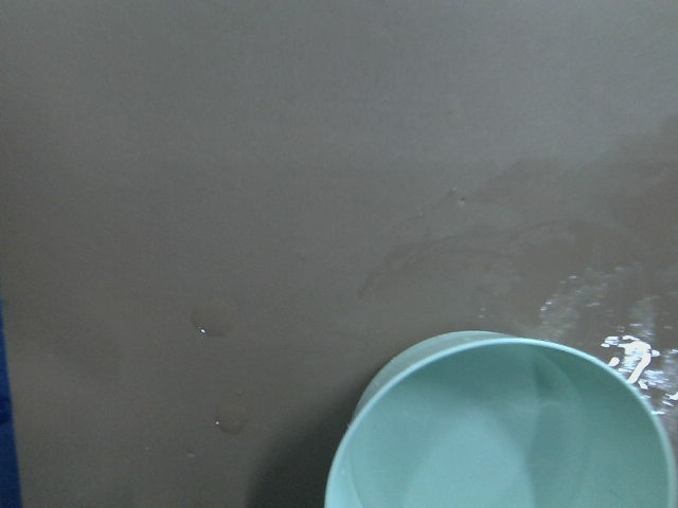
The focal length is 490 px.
> Camera-to-pixel (145, 282) range in cm?
19.7
> Is distance camera to pixel (582, 93) smaller than 8 cm? Write 1 for yes and 0 for no.
0
> If I'm looking through this camera, how far away is pixel (436, 82) in cm?
19.1
> Depth to pixel (594, 184), please. Measure in cm.
19.8
